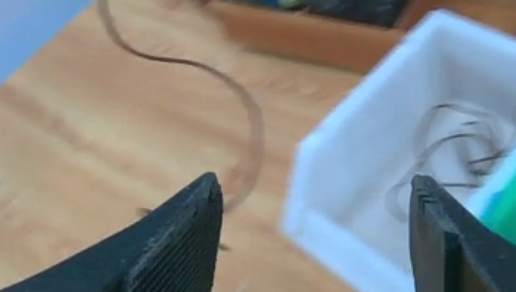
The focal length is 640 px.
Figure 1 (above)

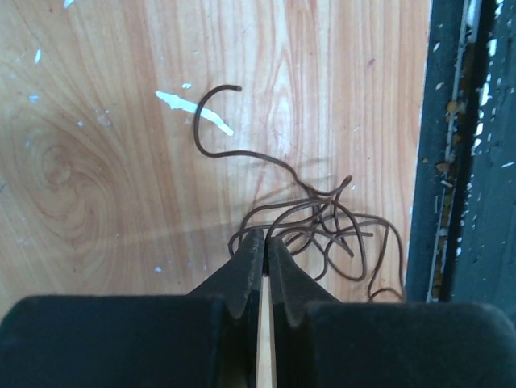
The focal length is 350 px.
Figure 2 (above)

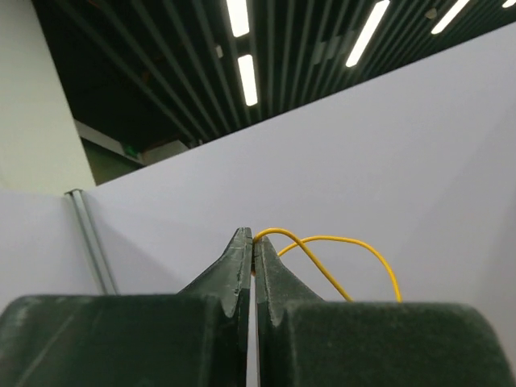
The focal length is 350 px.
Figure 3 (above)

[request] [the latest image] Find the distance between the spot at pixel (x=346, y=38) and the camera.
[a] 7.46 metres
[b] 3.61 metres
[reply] b
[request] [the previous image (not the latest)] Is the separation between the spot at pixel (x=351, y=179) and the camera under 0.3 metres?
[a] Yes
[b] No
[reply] a
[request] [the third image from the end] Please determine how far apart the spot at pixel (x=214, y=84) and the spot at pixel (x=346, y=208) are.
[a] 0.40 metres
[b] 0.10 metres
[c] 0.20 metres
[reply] c
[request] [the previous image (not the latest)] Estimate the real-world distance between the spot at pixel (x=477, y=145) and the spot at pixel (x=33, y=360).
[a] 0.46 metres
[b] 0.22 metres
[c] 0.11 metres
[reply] b
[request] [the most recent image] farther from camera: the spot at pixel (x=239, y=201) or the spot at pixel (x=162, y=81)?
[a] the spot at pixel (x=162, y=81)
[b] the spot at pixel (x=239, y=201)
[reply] a
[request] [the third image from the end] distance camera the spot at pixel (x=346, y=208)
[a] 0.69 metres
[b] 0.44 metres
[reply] b
